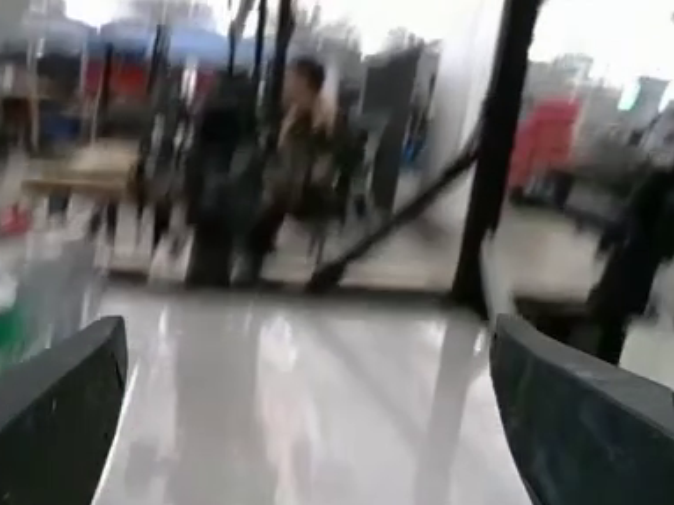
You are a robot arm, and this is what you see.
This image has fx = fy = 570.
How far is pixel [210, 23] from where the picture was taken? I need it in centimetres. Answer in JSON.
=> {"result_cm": 361.1}
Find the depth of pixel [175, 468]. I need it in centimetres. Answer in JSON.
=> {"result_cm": 40.6}
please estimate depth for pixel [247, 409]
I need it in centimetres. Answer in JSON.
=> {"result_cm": 50.7}
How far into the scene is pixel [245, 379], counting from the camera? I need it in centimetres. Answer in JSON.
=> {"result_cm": 56.3}
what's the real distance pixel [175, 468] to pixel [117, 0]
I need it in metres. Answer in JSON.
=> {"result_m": 3.856}
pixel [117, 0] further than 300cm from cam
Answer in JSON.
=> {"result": true}
